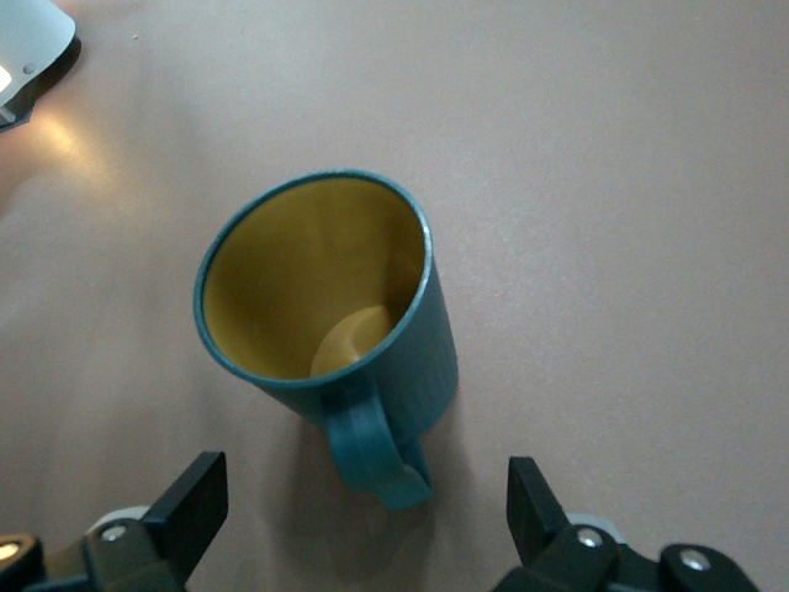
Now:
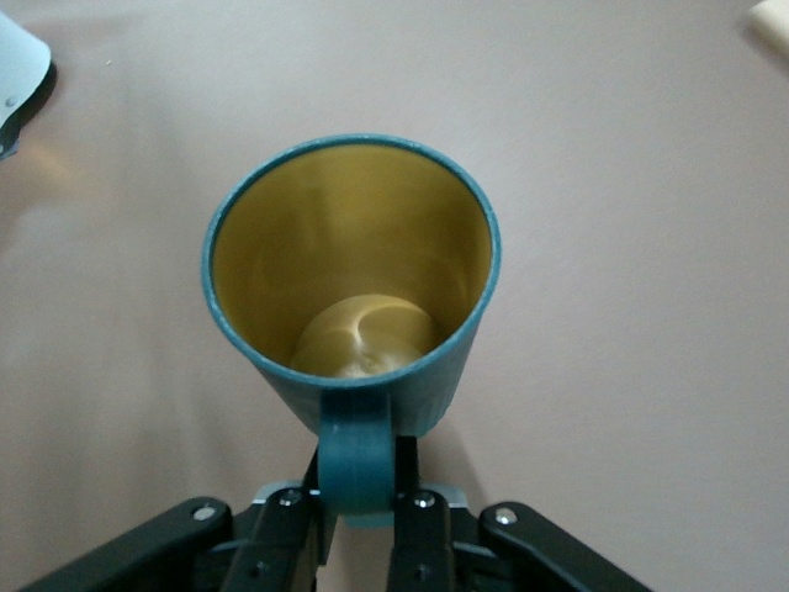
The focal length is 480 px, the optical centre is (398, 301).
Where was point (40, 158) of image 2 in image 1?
[51, 127]
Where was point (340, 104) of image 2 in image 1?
[373, 75]
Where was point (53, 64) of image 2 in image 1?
[77, 38]
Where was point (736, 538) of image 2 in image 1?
out of view
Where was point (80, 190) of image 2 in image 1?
[88, 158]
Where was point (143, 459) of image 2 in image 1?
[122, 444]
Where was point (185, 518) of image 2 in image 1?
on the gripper
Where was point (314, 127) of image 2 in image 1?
[343, 97]
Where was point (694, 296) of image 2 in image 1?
out of view
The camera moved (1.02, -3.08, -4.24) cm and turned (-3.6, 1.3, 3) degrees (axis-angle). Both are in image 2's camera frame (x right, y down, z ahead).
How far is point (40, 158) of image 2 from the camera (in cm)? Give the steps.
Same point in image 1: (51, 127)
Lens distortion: small
Without the rotation = (51, 127) rotated by (3.6, -1.3, -3) degrees = (15, 108)
Parallax in y = 108 - 158 = -50 px
Pixels from centre = 108 - 301 = -193 px
Depth = (focal length * move down - pixels from centre * move ahead) / parallax = (480 * (-3.08) - (-193) * (-4.24)) / (-50) = (-1478.4 - 818.32) / (-50) = -2296.72 / (-50) = 45.9 cm
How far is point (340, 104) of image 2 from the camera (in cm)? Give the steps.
Same point in image 1: (373, 75)
Lens distortion: small
Without the rotation = (373, 75) rotated by (3.6, -1.3, -3) degrees = (348, 39)
Parallax in y = 39 - 104 = -65 px
Pixels from centre = 39 - 301 = -262 px
Depth = (focal length * move down - pixels from centre * move ahead) / parallax = (480 * (-3.08) - (-262) * (-4.24)) / (-65) = (-1478.4 - 1110.88) / (-65) = -2589.28 / (-65) = 39.8 cm
